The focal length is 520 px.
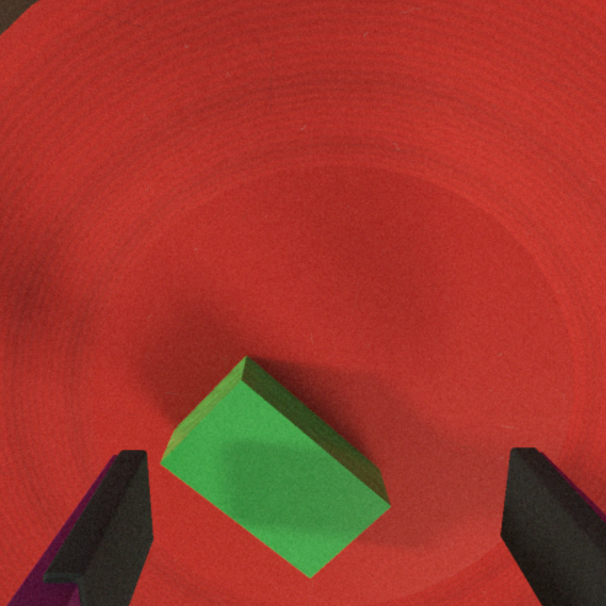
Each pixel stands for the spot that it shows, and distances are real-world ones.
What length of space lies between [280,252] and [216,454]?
5.5cm

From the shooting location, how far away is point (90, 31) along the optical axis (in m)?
0.114

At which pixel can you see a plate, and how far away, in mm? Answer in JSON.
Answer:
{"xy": [321, 250], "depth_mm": 141}

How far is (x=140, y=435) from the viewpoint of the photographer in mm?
153

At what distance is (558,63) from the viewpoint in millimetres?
121

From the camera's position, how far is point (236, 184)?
0.136 m

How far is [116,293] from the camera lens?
0.142m

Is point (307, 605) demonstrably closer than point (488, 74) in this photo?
No

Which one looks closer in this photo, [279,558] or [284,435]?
[284,435]

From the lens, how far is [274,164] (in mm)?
134

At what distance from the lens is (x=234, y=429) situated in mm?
133

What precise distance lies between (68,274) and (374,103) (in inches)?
3.49

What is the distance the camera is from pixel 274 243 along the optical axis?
5.50 inches

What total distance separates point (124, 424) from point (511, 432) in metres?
0.115

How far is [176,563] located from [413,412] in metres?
0.089

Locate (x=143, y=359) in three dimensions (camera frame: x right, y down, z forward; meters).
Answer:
(-0.045, 0.016, 0.147)

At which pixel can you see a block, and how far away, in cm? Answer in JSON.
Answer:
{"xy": [277, 468], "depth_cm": 13.6}

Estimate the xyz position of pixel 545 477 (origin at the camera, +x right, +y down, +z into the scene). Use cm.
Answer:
(5.2, 3.7, 11.1)

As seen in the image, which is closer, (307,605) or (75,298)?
(75,298)
